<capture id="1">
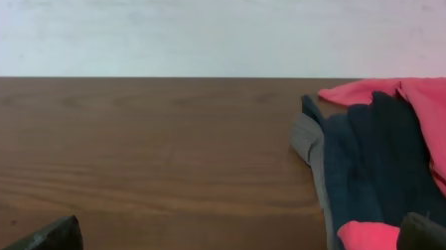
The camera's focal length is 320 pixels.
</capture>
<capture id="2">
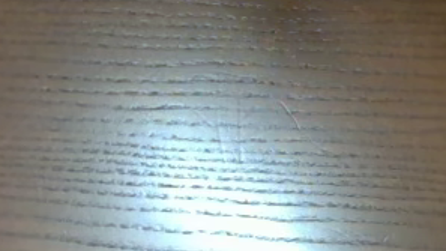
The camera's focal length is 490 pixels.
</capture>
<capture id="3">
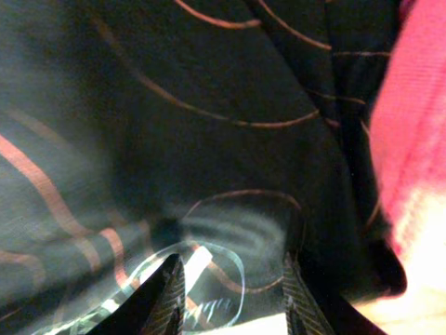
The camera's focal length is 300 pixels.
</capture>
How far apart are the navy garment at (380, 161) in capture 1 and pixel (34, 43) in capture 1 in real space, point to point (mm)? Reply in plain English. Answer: It comes to 619 millimetres.
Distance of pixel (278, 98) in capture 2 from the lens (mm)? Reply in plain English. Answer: About 169 millimetres from the camera.
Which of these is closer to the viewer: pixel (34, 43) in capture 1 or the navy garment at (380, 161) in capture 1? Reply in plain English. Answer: Looks like the navy garment at (380, 161) in capture 1.
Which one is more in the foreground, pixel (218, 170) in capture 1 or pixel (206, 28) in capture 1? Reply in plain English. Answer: Pixel (218, 170) in capture 1 is in front.
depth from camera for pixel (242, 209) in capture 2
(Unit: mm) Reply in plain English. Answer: The depth is 186 millimetres.
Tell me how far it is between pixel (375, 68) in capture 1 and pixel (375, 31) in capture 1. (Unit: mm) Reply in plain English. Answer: Somewhere around 69 millimetres.
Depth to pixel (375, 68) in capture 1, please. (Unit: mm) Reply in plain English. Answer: Somewhere near 561 millimetres.
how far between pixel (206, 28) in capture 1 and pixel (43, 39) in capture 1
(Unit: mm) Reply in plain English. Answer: My estimate is 309 millimetres.
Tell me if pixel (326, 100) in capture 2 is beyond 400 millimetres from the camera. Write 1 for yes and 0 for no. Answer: 0
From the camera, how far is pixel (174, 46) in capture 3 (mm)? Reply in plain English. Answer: Roughly 70 millimetres from the viewpoint.
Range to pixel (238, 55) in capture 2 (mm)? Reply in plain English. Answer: Looks like 166 millimetres.
